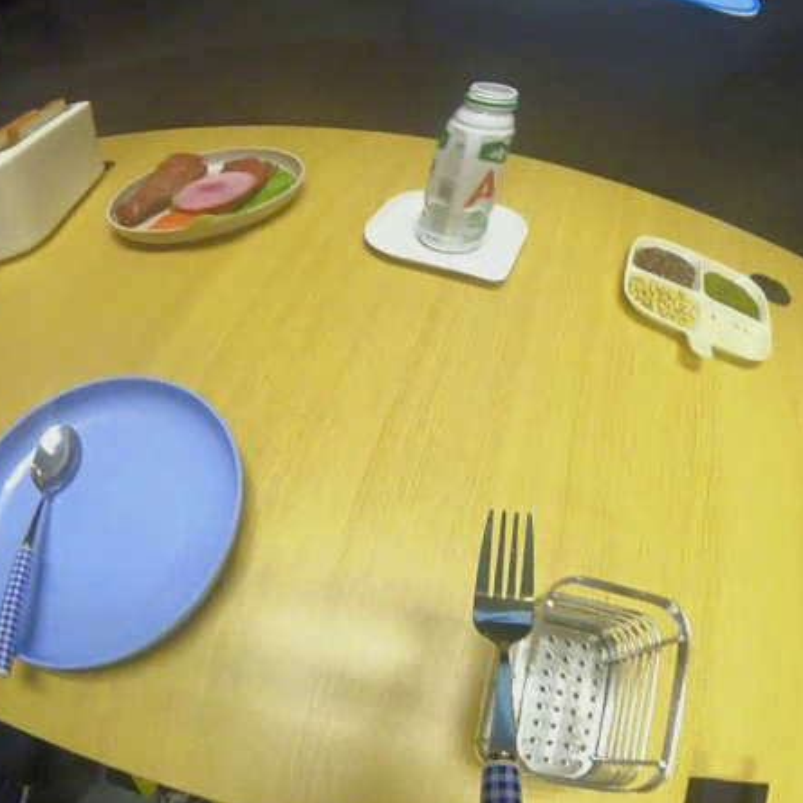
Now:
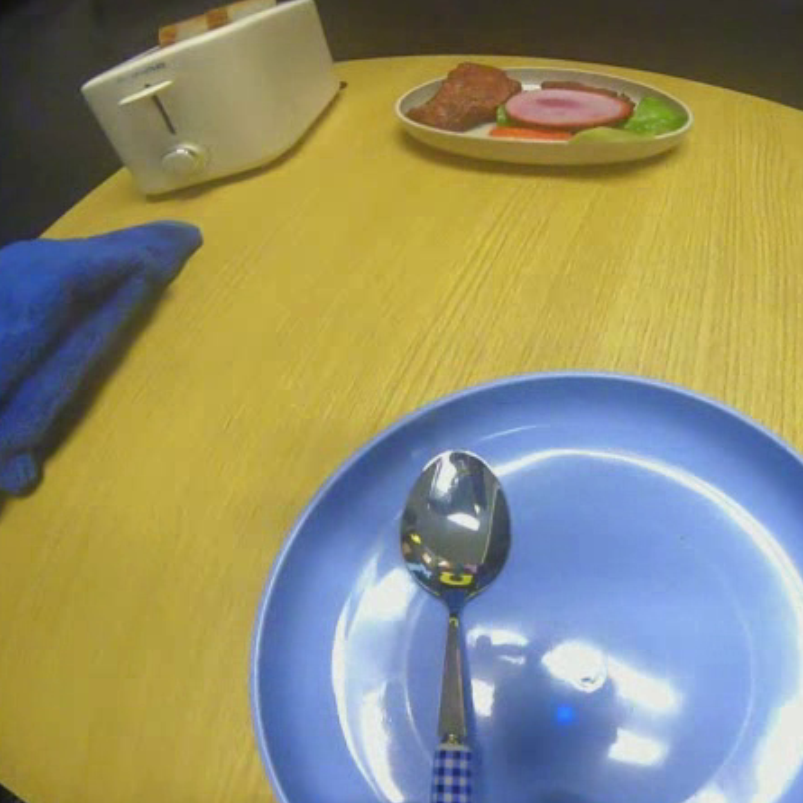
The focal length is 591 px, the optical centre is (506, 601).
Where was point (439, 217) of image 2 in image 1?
[105, 287]
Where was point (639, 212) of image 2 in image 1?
[218, 268]
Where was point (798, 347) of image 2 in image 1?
[271, 345]
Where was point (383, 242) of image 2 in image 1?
[71, 308]
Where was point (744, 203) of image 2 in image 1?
[298, 247]
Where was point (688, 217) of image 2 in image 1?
[248, 266]
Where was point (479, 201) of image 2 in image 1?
[130, 273]
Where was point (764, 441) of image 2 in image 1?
[189, 403]
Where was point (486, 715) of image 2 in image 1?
[47, 555]
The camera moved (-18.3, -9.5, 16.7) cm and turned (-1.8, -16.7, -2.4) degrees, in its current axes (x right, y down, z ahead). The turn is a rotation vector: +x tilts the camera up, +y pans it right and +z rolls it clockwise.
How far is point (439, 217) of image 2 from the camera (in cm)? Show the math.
Match in image 1: (105, 287)
Lens distortion: too large to triangulate
Estimated depth ~ 25.6 cm
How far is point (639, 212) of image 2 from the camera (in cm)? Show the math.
Match in image 1: (218, 268)
Lens distortion: too large to triangulate
Estimated depth ~ 24.9 cm
